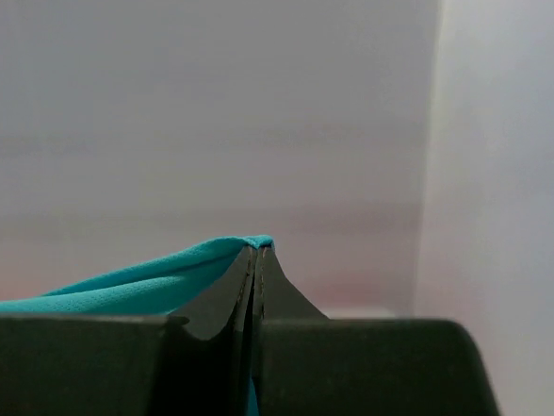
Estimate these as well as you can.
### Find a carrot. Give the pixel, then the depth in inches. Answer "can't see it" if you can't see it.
can't see it

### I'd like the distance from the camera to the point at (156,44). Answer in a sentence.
The camera's distance to the point at (156,44) comes out to 28.6 in.

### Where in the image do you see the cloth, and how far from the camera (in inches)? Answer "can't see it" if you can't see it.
(142,281), 5.7 in

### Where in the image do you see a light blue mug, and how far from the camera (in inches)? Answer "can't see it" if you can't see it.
can't see it

